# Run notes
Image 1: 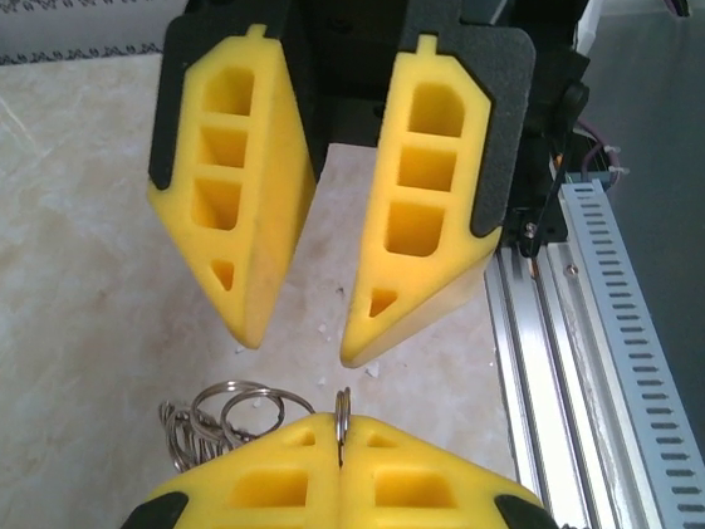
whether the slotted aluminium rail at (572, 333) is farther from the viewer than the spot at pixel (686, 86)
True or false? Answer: False
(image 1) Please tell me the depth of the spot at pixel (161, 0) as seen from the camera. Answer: Approx. 68.1 centimeters
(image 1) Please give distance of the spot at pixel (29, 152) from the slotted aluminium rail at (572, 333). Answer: Approx. 62.8 centimeters
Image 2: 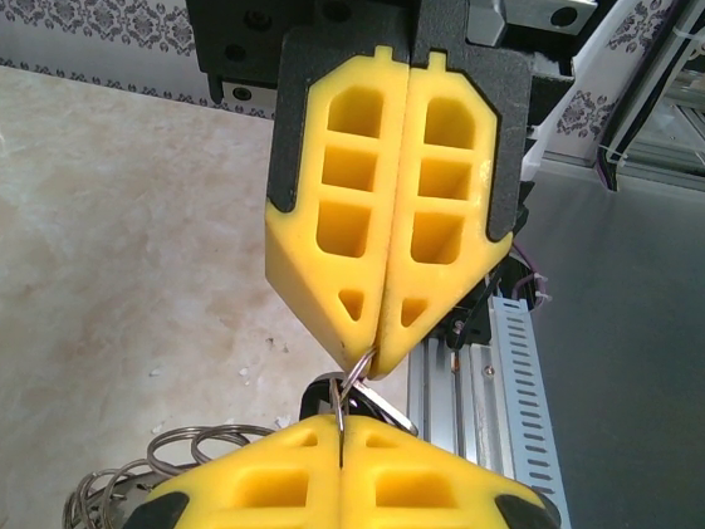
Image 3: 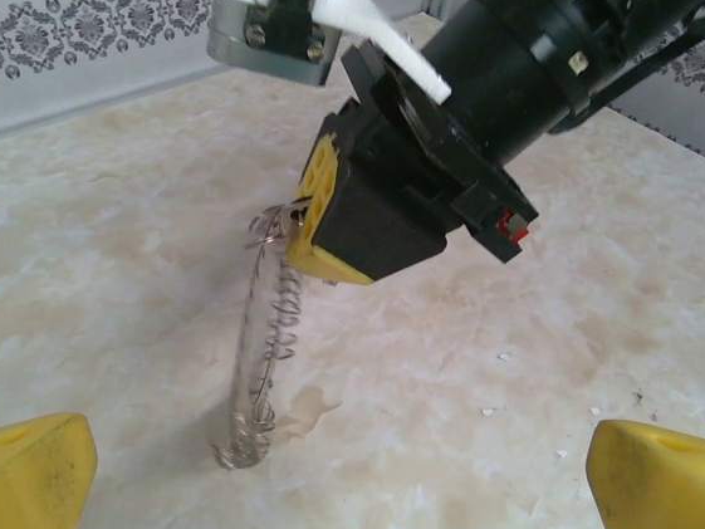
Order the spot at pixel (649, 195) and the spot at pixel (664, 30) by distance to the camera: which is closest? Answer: The spot at pixel (664, 30)
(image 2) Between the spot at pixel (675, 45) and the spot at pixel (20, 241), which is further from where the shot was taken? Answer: The spot at pixel (675, 45)
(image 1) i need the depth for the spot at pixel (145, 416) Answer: Approx. 39.8 centimeters
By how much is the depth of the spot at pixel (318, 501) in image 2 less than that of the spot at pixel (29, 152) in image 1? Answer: 51.9 centimeters
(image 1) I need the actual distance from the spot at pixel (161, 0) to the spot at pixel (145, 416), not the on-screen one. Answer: Approx. 58.0 centimeters
